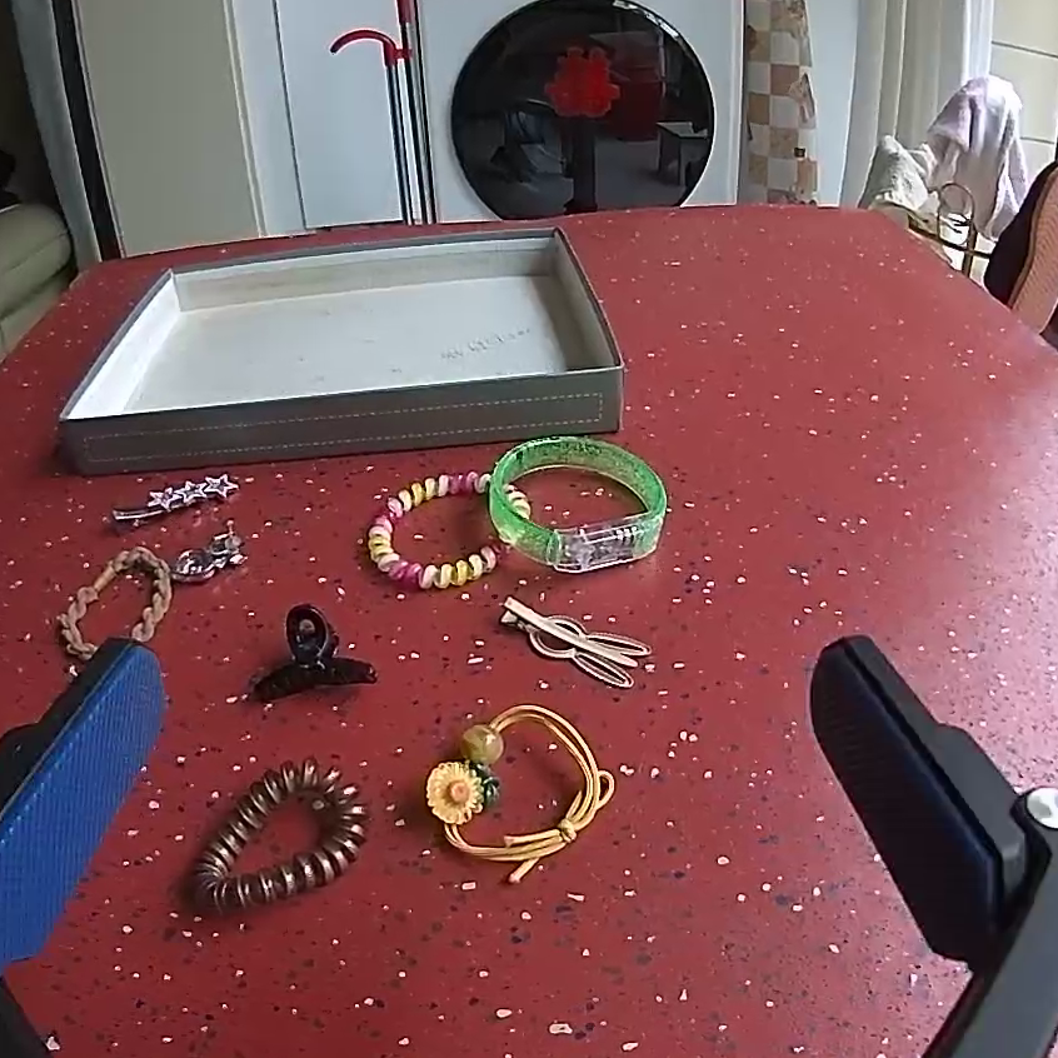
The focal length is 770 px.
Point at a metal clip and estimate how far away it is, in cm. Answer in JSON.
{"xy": [215, 489], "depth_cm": 35.1}
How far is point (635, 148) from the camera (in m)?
1.38
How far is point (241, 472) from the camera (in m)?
0.37
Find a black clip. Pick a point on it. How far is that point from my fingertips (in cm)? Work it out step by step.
Where the fingertips would meet: at (489, 637), depth ≈ 12.9 cm
Black clip: at (313, 664), depth ≈ 24.9 cm
Ahead = object depth - fingertip depth = 24.9 - 12.9 = 12.0 cm
Right of the fingertips ≈ -5.9 cm
Down from the fingertips ≈ 4.5 cm
Total distance = √(ahead² + right² + down²) = √(12.0² + (-5.9)² + 4.5²) = 14.1 cm
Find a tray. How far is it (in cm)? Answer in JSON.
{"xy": [444, 337], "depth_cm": 46.9}
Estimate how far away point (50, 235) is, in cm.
110.5
